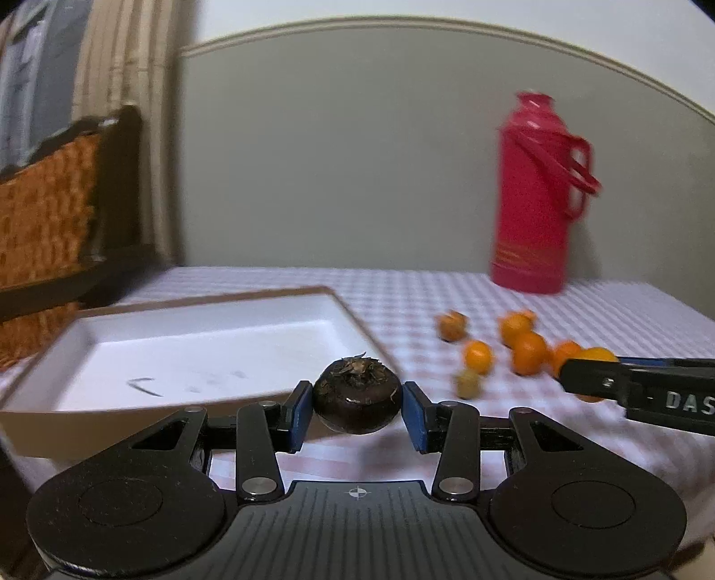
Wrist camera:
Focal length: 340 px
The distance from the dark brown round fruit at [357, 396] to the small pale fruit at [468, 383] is 15.1 centimetres.
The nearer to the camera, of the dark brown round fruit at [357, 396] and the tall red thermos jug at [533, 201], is the dark brown round fruit.
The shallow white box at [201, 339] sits 34.8 centimetres from the camera.
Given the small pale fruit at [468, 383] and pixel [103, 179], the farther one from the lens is pixel [103, 179].
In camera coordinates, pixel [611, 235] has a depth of 60.7 centimetres.
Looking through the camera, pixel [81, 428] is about 15.2 centimetres away.
